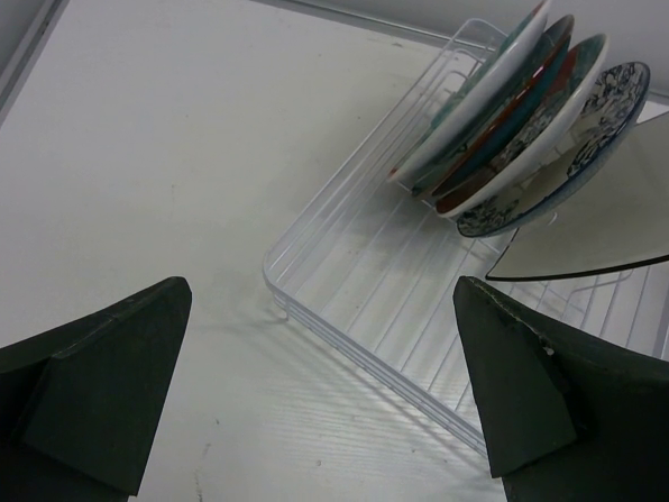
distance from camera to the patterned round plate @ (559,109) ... 321mm
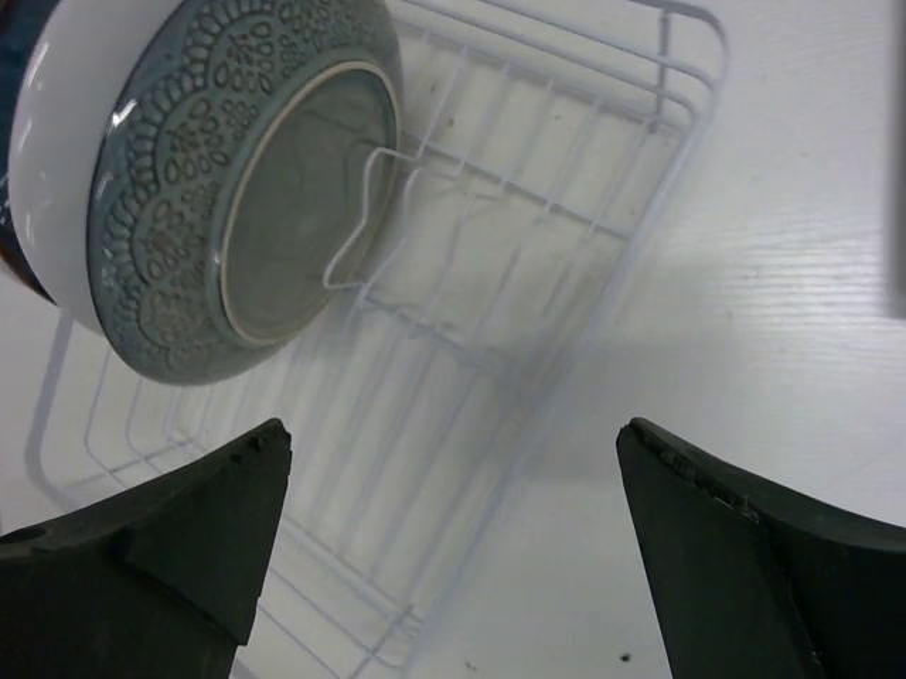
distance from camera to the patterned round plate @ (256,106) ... 205mm
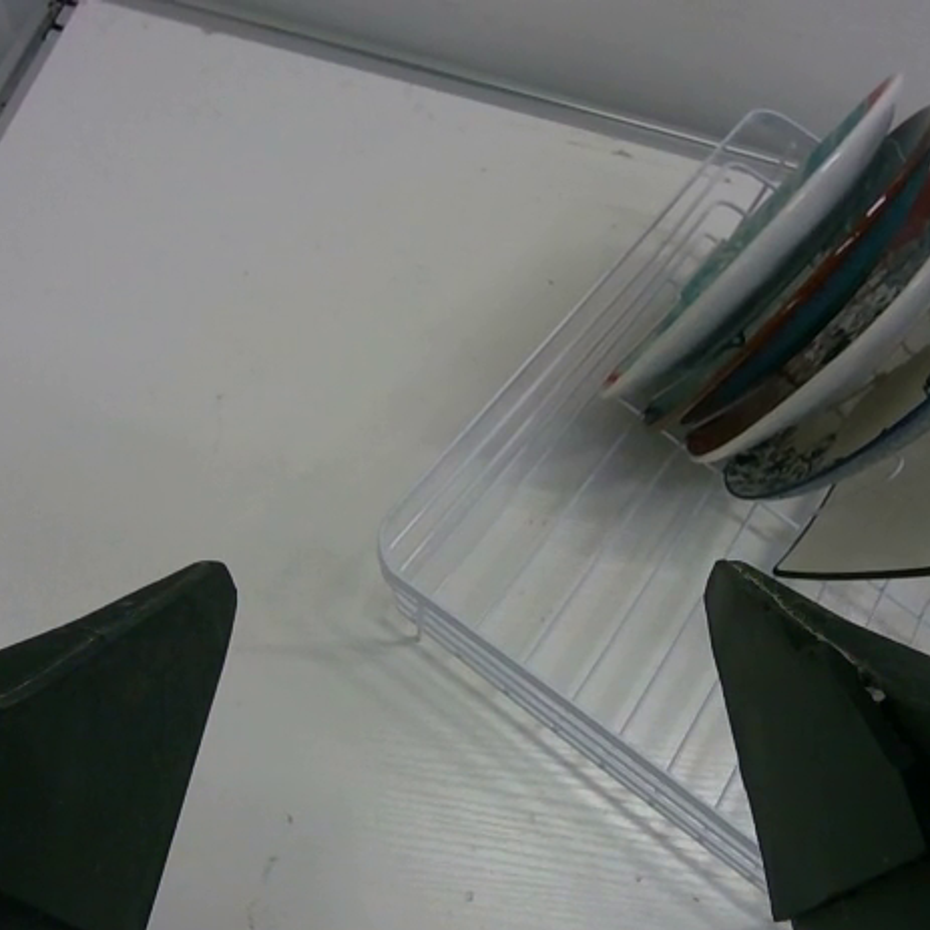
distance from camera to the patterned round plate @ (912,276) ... 323mm
